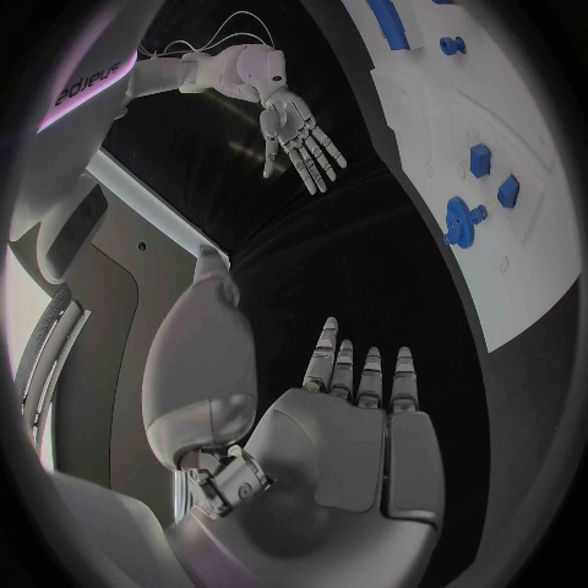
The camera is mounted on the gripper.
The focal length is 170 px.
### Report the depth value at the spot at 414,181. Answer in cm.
The camera is 28.2 cm from the spot at 414,181.

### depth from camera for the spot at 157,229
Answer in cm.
It's about 94.5 cm away.

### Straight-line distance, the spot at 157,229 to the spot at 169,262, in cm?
Close to 23.6 cm.

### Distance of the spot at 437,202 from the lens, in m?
The spot at 437,202 sits about 0.213 m away.

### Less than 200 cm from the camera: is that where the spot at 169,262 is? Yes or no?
Yes

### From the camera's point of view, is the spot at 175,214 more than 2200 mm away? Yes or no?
No

